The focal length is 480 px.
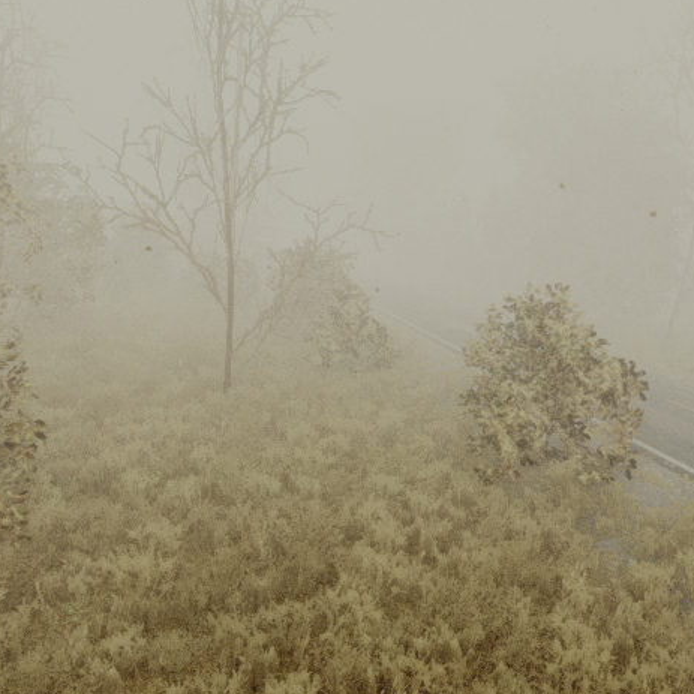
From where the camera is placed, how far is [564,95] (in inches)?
1271

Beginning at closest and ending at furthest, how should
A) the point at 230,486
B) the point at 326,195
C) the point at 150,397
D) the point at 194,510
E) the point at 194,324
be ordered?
the point at 194,510 < the point at 230,486 < the point at 150,397 < the point at 194,324 < the point at 326,195

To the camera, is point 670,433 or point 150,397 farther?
point 670,433

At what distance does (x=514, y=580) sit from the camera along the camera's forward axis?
565 cm

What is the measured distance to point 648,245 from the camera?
25.9m

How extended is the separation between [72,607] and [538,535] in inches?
219

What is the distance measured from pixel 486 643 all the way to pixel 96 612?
3.95 m

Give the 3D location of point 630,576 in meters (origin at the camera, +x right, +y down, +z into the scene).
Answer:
(3.52, 2.84, 5.76)

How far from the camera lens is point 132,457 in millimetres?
7355

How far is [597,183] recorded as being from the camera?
30.8 m

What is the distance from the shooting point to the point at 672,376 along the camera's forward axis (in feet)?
57.2

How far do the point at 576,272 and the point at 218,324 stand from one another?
808 inches

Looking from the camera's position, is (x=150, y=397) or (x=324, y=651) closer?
(x=324, y=651)

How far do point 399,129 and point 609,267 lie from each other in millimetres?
32144

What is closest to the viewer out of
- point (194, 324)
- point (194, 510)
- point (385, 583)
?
point (385, 583)

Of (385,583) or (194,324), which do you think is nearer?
(385,583)

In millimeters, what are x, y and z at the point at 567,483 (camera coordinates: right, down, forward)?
(3582, 2196, 7555)

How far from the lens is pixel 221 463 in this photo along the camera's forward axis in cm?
754

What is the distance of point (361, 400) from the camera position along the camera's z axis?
1099 centimetres

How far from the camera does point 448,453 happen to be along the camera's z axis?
8.73 meters

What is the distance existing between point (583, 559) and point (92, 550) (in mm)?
5854
